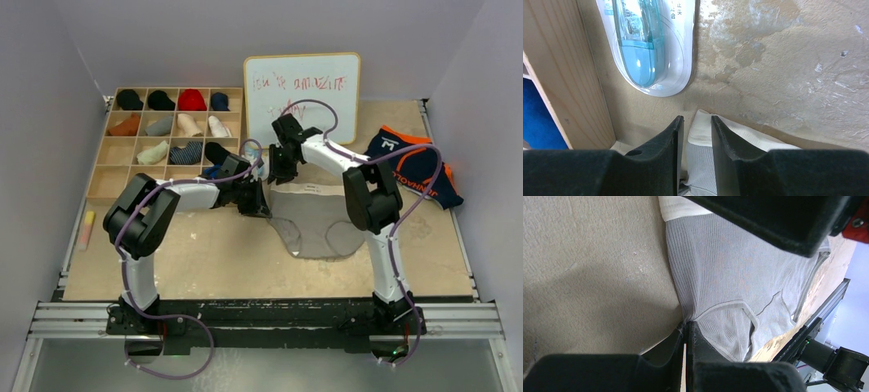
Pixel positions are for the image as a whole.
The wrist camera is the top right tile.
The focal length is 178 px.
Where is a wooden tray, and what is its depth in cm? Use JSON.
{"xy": [568, 81], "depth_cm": 13.9}
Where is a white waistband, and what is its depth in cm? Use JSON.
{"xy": [703, 135], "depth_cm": 16.9}
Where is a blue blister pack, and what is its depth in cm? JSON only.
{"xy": [645, 45], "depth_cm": 11.4}
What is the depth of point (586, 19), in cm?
13.8
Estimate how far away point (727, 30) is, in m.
0.11
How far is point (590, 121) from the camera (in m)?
0.17
